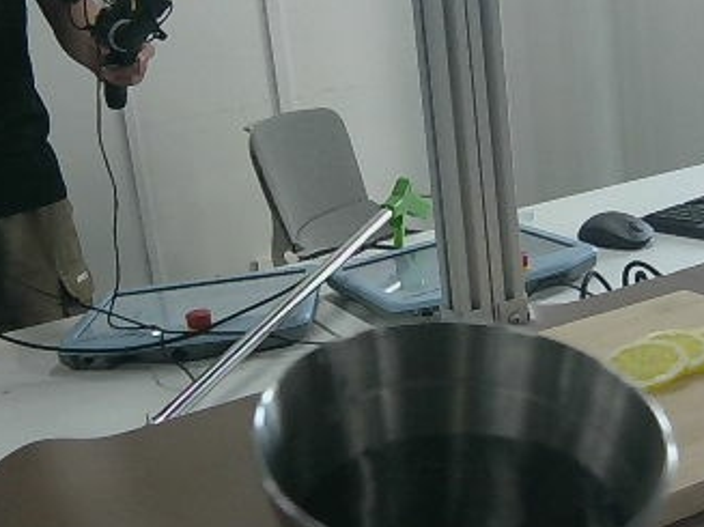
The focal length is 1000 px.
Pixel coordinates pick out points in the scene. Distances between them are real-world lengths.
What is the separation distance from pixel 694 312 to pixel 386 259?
2.074 feet

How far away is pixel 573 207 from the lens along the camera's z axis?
5.229 ft

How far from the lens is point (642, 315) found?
751 mm

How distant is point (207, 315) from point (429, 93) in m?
0.484

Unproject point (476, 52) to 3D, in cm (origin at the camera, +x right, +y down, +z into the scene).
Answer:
(9.3, -15.6, 73.4)

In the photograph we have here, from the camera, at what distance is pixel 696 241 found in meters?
1.328

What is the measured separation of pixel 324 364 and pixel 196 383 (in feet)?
2.507

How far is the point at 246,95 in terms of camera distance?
8.756 ft

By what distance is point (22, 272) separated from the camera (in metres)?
1.609

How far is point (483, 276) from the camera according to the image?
30.37 inches

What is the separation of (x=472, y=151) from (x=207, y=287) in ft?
2.062

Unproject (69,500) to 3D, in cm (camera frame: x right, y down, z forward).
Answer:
(-17.2, 14.4, 62.4)

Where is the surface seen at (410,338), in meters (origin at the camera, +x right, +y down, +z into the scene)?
(0.013, 0.017, 0.233)

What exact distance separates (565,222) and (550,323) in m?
0.742

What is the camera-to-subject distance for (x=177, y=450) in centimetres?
67.3

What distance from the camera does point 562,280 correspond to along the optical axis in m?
1.203

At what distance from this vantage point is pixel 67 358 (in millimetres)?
1158

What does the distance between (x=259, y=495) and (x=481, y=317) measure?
254mm
